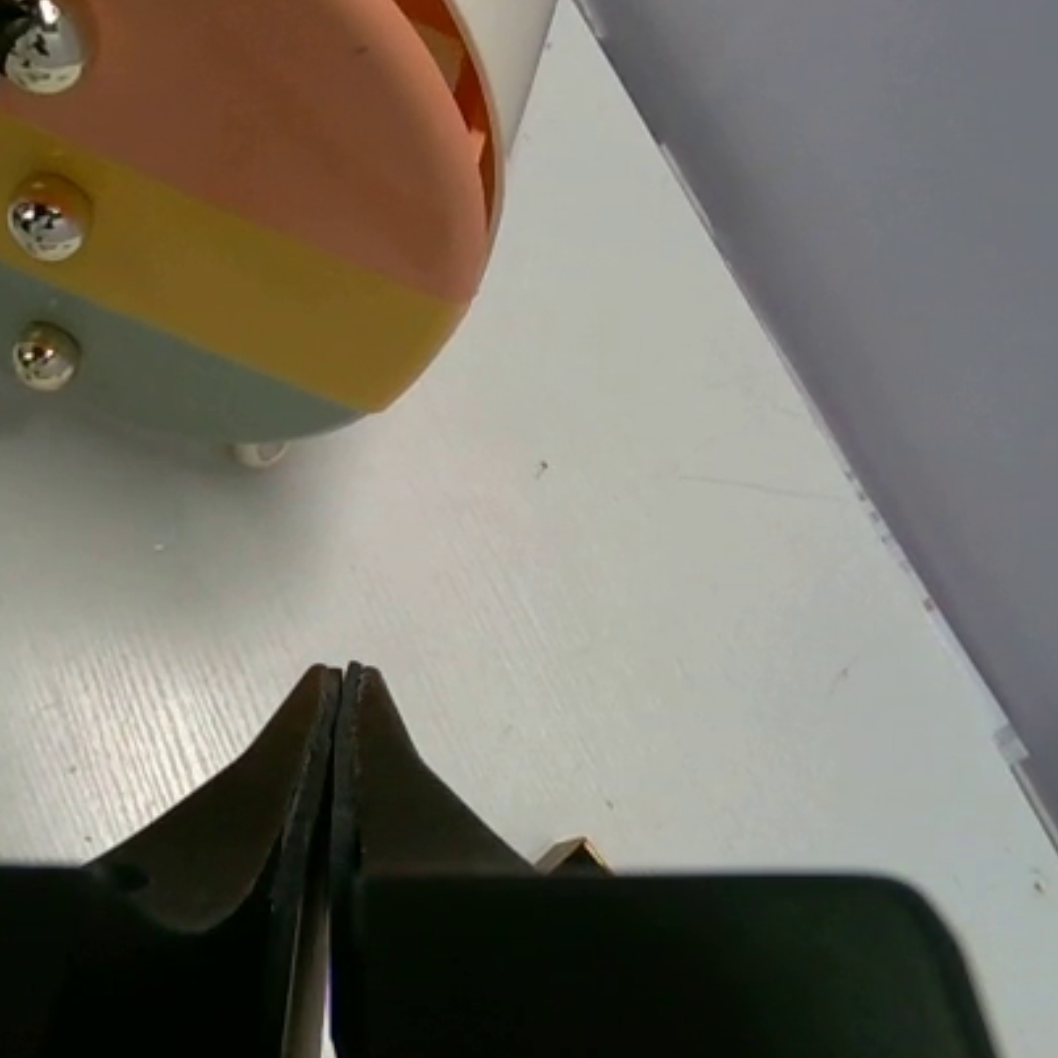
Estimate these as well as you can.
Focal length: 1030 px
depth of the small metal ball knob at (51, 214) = 27.3 cm
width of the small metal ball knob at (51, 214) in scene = 2.2 cm
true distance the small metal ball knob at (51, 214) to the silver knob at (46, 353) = 7.6 cm
